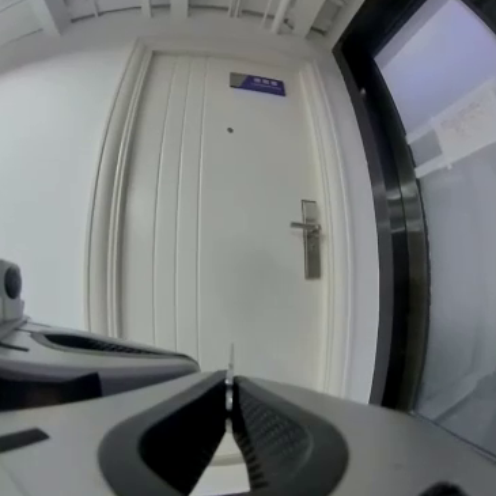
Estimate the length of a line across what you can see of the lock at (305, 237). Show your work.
Physical span ≈ 33.4 cm
Edges: (304, 200), (307, 279)
Span in the image = √((307 − 304)² + (279 − 200)²) = 79 px
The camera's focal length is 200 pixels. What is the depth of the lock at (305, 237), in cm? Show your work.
Distance from the camera = focal length × physical span / span in the image = 200 × 33.4 / 79 = 84.6 cm
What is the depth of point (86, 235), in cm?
63.0
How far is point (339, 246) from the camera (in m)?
0.796
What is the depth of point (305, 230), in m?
0.814
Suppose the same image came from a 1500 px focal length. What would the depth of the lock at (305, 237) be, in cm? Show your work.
Distance from the camera = focal length × physical span / span in the image = 1500 × 33.4 / 79 = 634.2 cm
